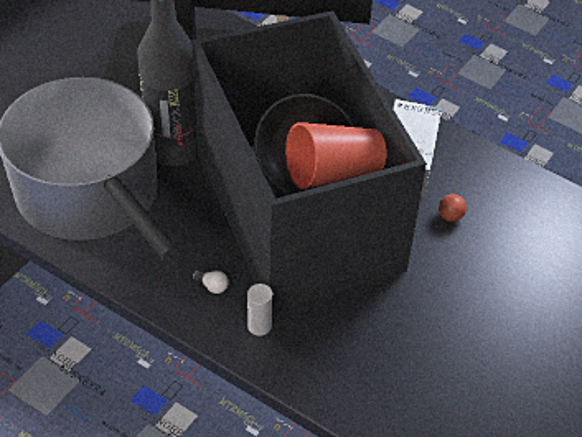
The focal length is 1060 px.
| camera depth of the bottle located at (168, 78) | 1.43 meters. |
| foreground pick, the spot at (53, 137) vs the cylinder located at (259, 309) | The cylinder located at (259, 309). |
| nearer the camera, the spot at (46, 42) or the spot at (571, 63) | The spot at (46, 42). |
